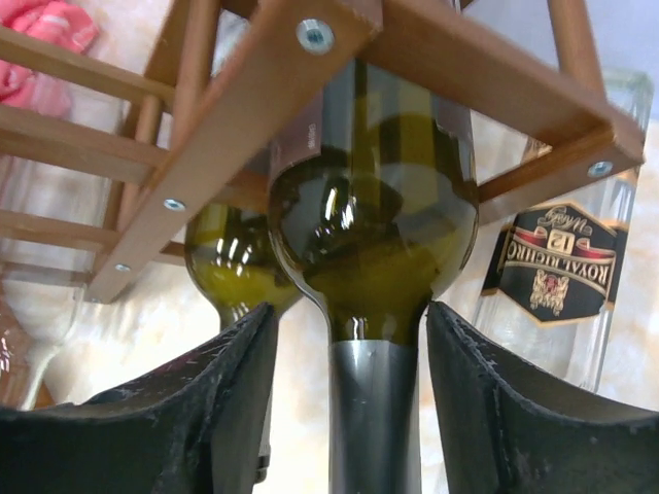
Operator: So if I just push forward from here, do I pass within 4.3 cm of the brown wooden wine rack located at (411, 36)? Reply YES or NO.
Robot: NO
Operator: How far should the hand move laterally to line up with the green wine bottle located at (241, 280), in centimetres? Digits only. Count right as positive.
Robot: -5.8
